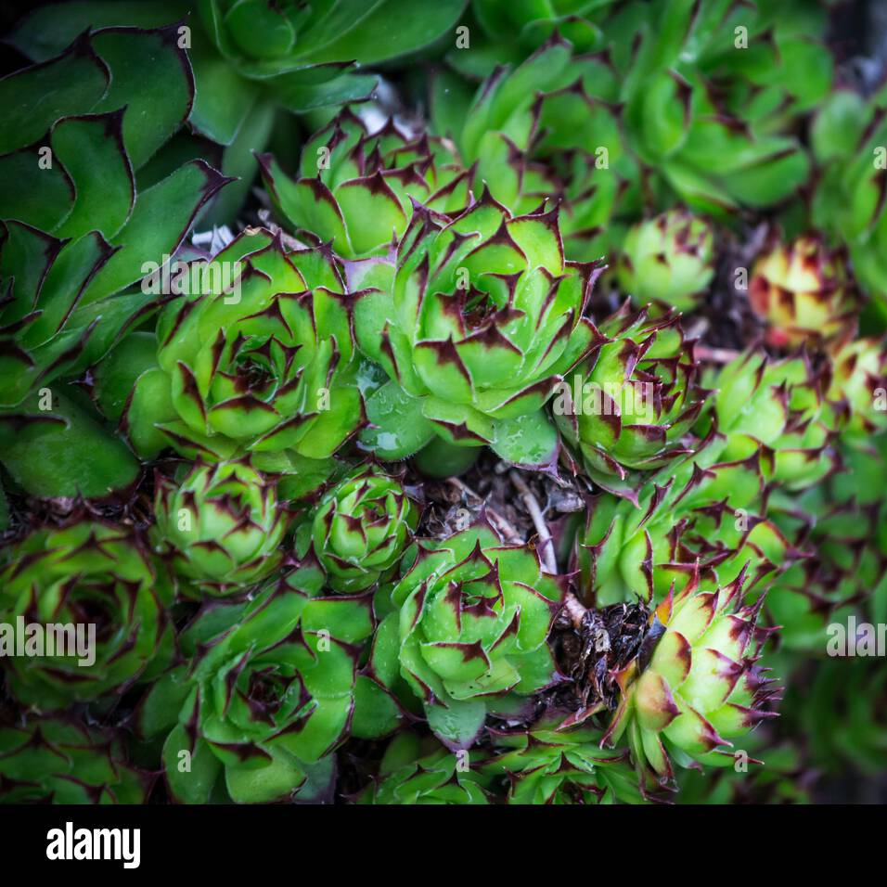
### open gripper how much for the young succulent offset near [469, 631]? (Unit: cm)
My estimate is 3.9cm.

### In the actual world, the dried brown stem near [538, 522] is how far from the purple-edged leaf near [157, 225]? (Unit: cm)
roughly 9.2cm

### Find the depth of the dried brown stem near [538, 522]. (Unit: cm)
Looks like 32.0cm.

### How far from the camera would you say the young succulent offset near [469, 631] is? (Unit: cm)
Roughly 29.0cm from the viewpoint.

